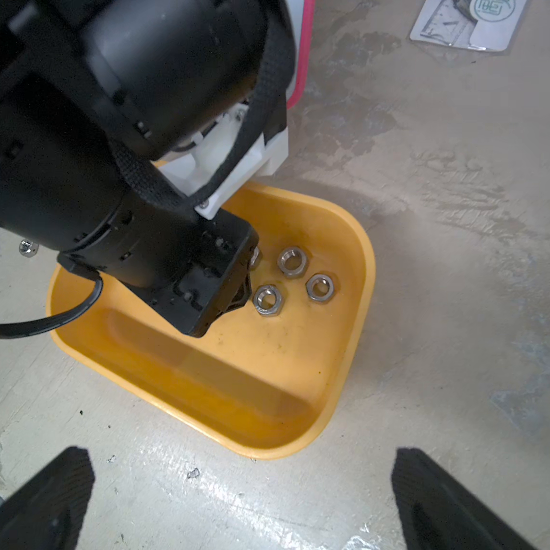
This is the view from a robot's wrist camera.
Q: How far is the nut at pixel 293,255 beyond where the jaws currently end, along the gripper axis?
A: 20.4 cm
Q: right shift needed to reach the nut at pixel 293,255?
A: yes
